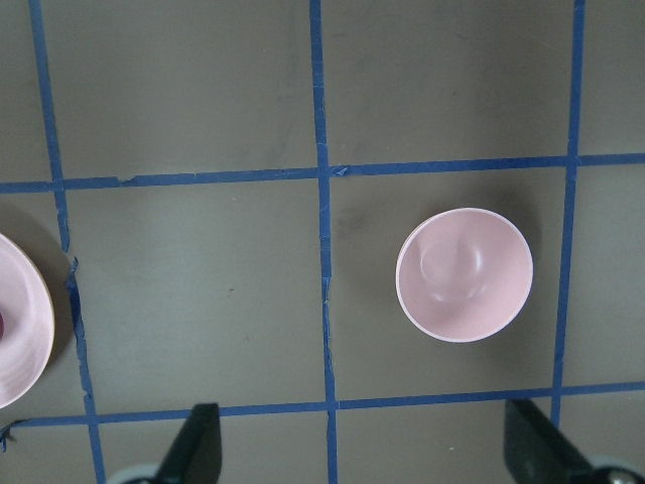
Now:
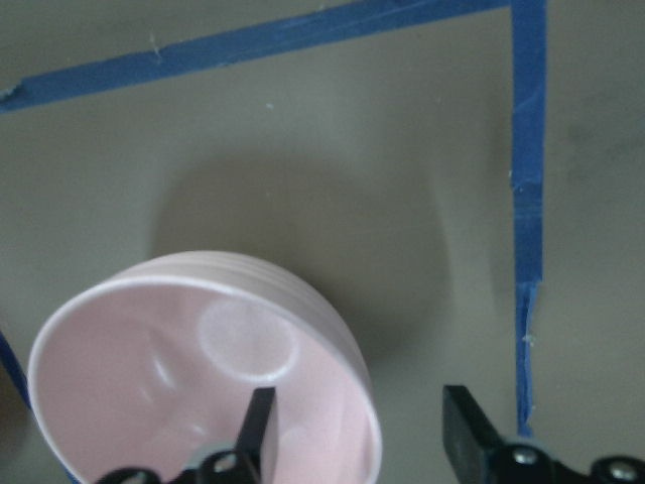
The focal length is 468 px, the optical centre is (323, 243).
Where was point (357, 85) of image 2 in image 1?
[266, 195]
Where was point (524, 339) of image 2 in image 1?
[325, 303]
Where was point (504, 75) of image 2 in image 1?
[316, 199]
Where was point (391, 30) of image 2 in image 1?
[279, 180]
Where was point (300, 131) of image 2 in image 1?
[244, 209]
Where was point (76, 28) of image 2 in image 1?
[165, 162]
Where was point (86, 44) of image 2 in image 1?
[167, 168]
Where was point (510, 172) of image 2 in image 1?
[318, 233]
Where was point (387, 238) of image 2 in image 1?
[273, 254]
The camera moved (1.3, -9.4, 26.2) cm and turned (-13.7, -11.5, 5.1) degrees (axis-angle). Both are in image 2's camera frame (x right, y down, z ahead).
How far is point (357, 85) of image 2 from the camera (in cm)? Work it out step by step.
Match in image 1: (266, 195)
Lens distortion: small
Without the rotation = (266, 195) rotated by (13.7, 11.5, -5.1) degrees = (351, 78)
Parallax in y = 78 − 85 = -7 px, too small to triangulate
Depth by eye ≈ 15.4 cm
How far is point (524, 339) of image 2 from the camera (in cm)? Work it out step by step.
Match in image 1: (325, 303)
Lens distortion: small
Without the rotation = (325, 303) rotated by (13.7, 11.5, -5.1) degrees = (421, 186)
Parallax in y = 186 − 339 = -153 px
Pixels from centre = 186 − 243 = -57 px
Depth = (focal length × move down − pixels from centre × move ahead) / parallax = (468 × (-9.4) − (-57) × 26.2) / (-153) = (-4399.2 − (-1493.4)) / (-153) = -2905.8 / (-153) = 19.0 cm
